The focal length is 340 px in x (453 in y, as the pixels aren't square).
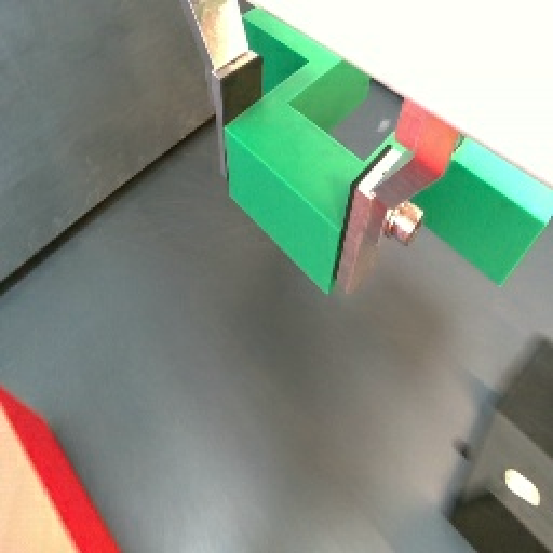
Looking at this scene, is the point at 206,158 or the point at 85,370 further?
the point at 206,158

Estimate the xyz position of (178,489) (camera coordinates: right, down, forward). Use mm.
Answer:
(-49, 85, 180)

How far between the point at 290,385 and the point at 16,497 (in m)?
0.135

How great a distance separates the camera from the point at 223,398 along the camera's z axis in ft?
0.663

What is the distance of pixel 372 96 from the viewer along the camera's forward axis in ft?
1.101

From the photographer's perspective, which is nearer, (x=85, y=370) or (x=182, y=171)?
(x=85, y=370)

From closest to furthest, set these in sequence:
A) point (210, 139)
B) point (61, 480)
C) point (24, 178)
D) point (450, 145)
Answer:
point (450, 145) → point (61, 480) → point (24, 178) → point (210, 139)

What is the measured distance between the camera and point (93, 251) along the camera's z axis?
0.247 meters

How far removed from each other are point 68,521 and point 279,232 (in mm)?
122

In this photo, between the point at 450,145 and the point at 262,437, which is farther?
the point at 262,437

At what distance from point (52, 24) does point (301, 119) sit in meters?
0.202

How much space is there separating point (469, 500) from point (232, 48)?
18.4 centimetres

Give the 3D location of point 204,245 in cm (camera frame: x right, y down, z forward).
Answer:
(-4.9, -1.9, 25.1)

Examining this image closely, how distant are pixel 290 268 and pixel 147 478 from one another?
13.4 centimetres

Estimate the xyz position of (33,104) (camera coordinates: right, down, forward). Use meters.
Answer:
(-0.162, -0.090, 0.230)

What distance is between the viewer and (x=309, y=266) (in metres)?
0.146

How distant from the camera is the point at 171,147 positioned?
29.7 centimetres

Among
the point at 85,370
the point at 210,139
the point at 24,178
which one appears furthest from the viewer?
the point at 210,139

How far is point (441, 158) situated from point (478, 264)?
0.079m

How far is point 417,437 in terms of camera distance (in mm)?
195

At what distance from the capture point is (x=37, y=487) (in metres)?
0.130

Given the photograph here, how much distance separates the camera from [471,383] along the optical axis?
20.9 cm

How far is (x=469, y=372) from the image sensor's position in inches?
8.37
